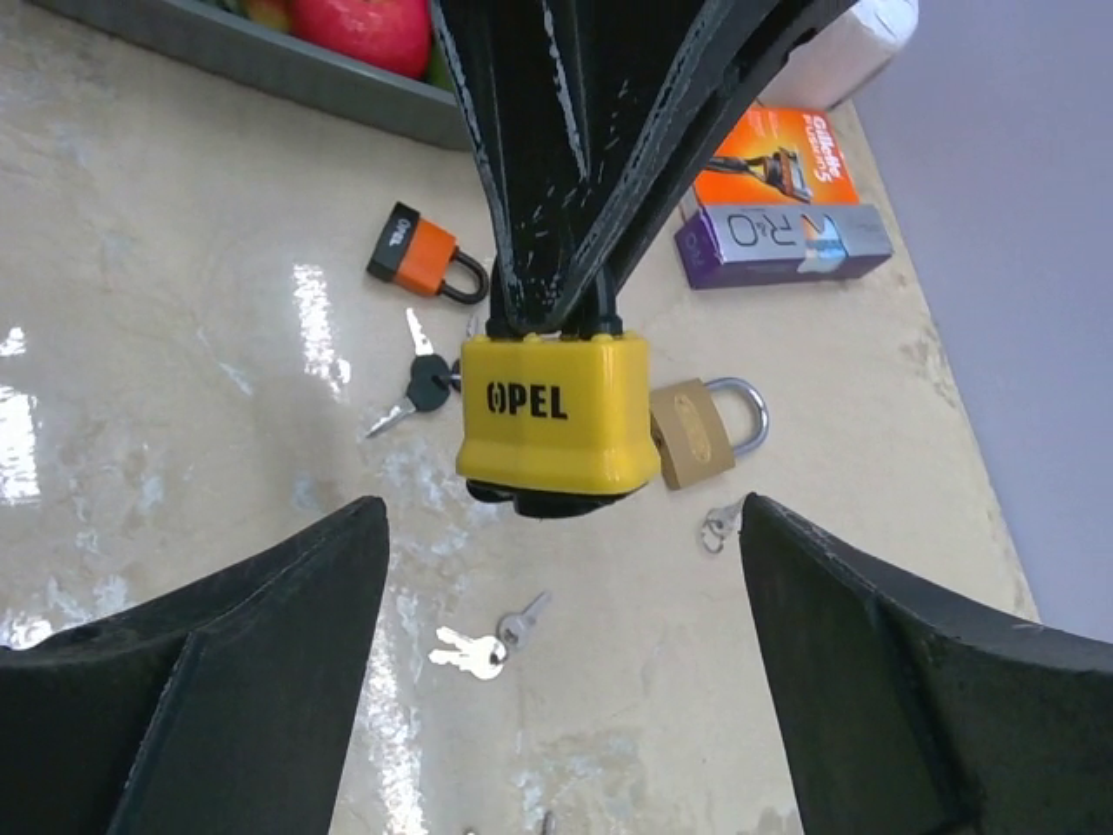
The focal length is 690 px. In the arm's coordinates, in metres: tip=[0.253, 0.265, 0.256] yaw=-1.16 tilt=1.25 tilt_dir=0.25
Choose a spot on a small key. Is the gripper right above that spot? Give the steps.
Small key: at (515, 627)
Where the gripper would land: (545, 519)
Error right in the picture ~ 0.080 m (measured in the arm's xy plane; from this camera angle, the point appears left of the landing spot)
Error up in the picture ~ -0.011 m
Picture right, in the arm's axes = (cos(yaw), sin(yaw)) = (cos(-1.16), sin(-1.16)) = (0.399, -0.917)
Picture up, in the arm's axes = (-sin(yaw), cos(yaw)) = (0.917, 0.399)
Move = error right * picture right + error up * picture up = 0.080 * (0.399, -0.917) + (-0.011) * (0.917, 0.399) = (0.022, -0.078) m
New position = tip + move = (0.253, 0.265) + (0.022, -0.078) = (0.275, 0.187) m
Distance to move = sqrt(0.022**2 + (-0.078)**2) = 0.081 m
Lined up (within 0.02 m)? 0.081 >= 0.02, so no
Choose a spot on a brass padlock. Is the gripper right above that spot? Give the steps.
Brass padlock: at (686, 421)
Where the gripper would land: (545, 519)
Error right in the picture ~ 0.190 m
Error up in the picture ~ 0.121 m
Picture right, in the arm's axes = (cos(yaw), sin(yaw)) = (cos(-1.16), sin(-1.16)) = (0.399, -0.917)
Picture up, in the arm's axes = (-sin(yaw), cos(yaw)) = (0.917, 0.399)
Move = error right * picture right + error up * picture up = 0.190 * (0.399, -0.917) + 0.121 * (0.917, 0.399) = (0.187, -0.126) m
New position = tip + move = (0.253, 0.265) + (0.187, -0.126) = (0.440, 0.139) m
Distance to move = sqrt(0.187**2 + (-0.126)**2) = 0.225 m
Lined up (within 0.02 m)? 0.225 >= 0.02, so no
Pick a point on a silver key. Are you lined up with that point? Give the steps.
Silver key: at (480, 656)
Where the gripper would land: (545, 519)
Error right in the picture ~ 0.061 m (measured in the arm's xy plane; from this camera angle, the point appears left of the landing spot)
Error up in the picture ~ -0.027 m
Picture right, in the arm's axes = (cos(yaw), sin(yaw)) = (cos(-1.16), sin(-1.16)) = (0.399, -0.917)
Picture up, in the arm's axes = (-sin(yaw), cos(yaw)) = (0.917, 0.399)
Move = error right * picture right + error up * picture up = 0.061 * (0.399, -0.917) + (-0.027) * (0.917, 0.399) = (0.000, -0.067) m
New position = tip + move = (0.253, 0.265) + (0.000, -0.067) = (0.253, 0.198) m
Distance to move = sqrt(0.000**2 + (-0.067)**2) = 0.067 m
Lined up (within 0.02 m)? 0.067 >= 0.02, so no
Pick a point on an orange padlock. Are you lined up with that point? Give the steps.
Orange padlock: at (414, 251)
Where the gripper would land: (545, 519)
Error right in the picture ~ 0.003 m
Error up in the picture ~ 0.196 m
Picture right, in the arm's axes = (cos(yaw), sin(yaw)) = (cos(-1.16), sin(-1.16)) = (0.399, -0.917)
Picture up, in the arm's axes = (-sin(yaw), cos(yaw)) = (0.917, 0.399)
Move = error right * picture right + error up * picture up = 0.003 * (0.399, -0.917) + 0.196 * (0.917, 0.399) = (0.181, 0.075) m
New position = tip + move = (0.253, 0.265) + (0.181, 0.075) = (0.434, 0.340) m
Distance to move = sqrt(0.181**2 + 0.075**2) = 0.196 m
Lined up (within 0.02 m)? 0.196 >= 0.02, so no
